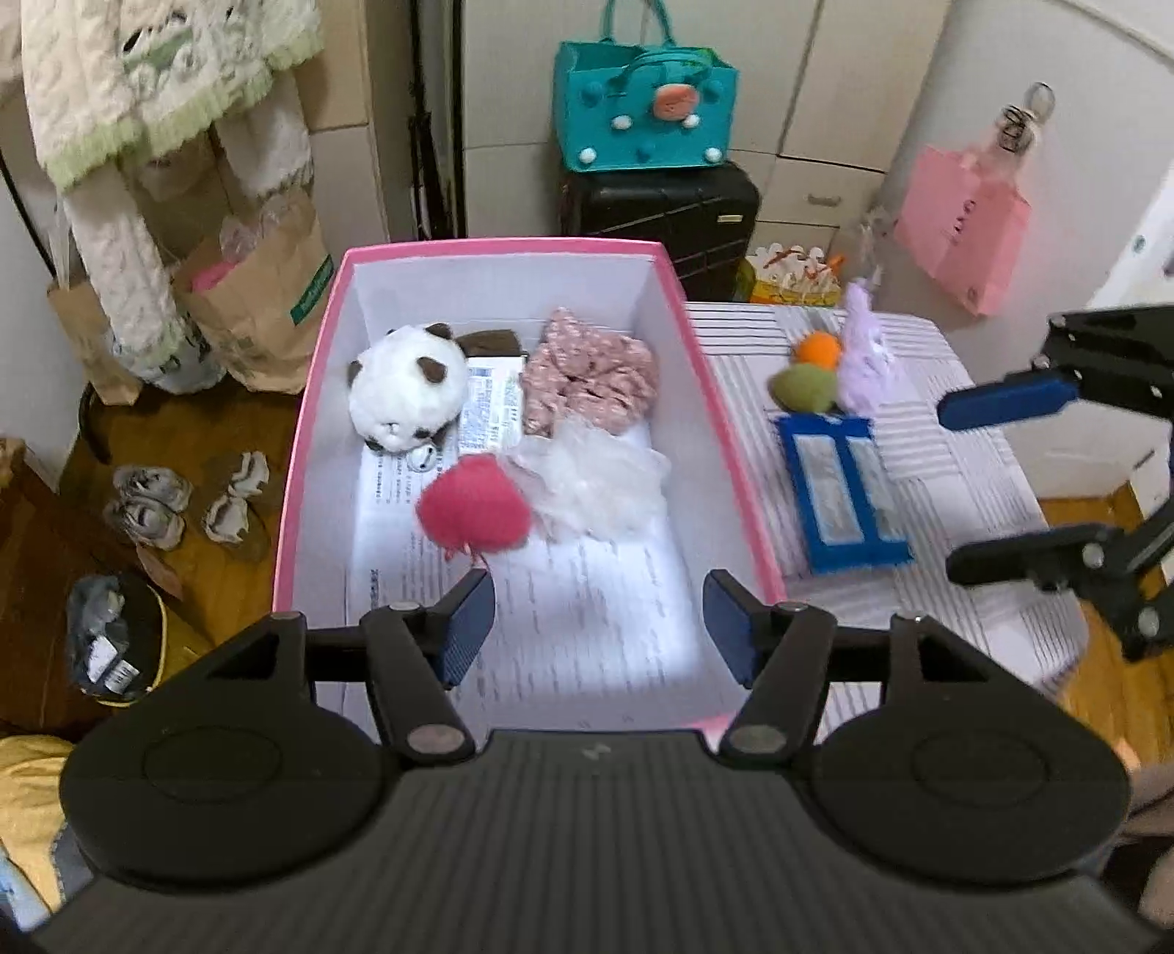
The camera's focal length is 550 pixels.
the teal bag at pixel <646, 107> depth estimate: 28.7 in.
the black suitcase at pixel <661, 213>/the pink box at pixel <693, 489> farther from lens: The black suitcase.
the red fluffy ball at pixel <475, 511> real width: 2.2 in.
closer: the red fluffy ball at pixel <475, 511> or the blue pouch at pixel <844, 492>: The red fluffy ball.
